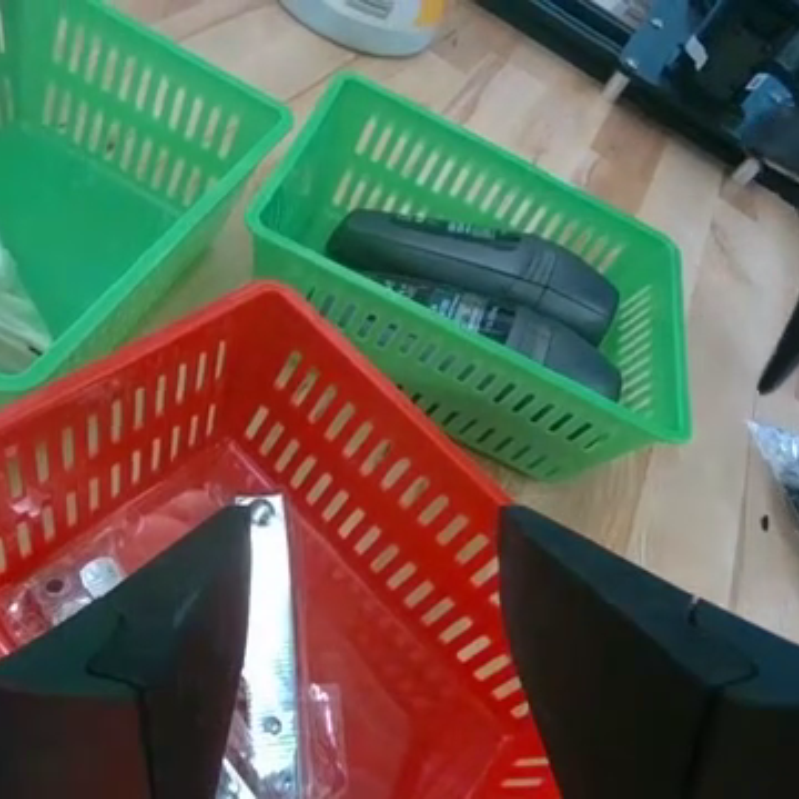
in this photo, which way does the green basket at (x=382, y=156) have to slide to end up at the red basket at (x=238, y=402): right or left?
Left.
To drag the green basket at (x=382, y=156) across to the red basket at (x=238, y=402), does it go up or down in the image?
Down.
